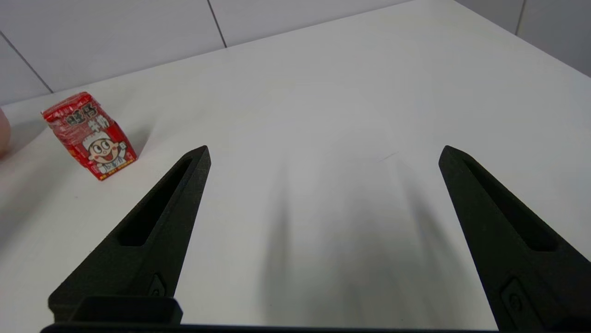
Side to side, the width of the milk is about 2.0 inches.
